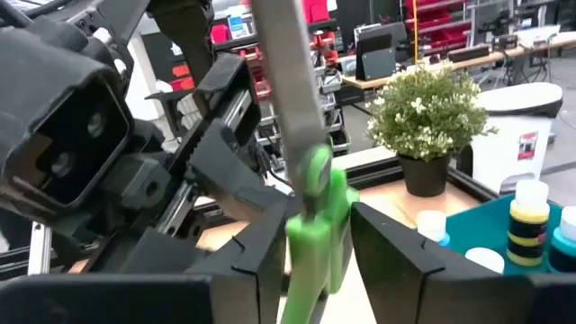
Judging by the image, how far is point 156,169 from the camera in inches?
5.11

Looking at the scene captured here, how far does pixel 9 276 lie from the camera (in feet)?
1.79

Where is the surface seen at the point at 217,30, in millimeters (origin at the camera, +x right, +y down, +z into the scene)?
(-483, -896, 1945)

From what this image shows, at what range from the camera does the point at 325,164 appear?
3.21 inches

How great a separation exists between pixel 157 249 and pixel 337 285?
71mm

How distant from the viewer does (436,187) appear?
1.634ft

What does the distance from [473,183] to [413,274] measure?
0.51 metres

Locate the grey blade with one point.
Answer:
[281,90]

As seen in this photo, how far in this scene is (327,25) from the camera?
1.96m

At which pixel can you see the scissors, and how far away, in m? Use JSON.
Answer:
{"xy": [314, 207], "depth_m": 0.089}

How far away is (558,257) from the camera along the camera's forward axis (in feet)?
0.91

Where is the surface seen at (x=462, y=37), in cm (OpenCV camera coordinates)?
(222.8, -163.1, 372.4)

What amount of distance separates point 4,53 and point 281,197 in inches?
4.36

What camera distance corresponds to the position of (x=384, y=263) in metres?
0.07

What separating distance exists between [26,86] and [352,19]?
14.958ft

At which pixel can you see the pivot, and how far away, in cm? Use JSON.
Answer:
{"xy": [317, 236], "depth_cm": 8.9}

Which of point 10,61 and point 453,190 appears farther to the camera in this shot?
point 453,190

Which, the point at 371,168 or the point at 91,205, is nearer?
the point at 91,205

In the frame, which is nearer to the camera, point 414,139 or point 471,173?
point 414,139

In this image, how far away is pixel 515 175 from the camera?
5.689 ft
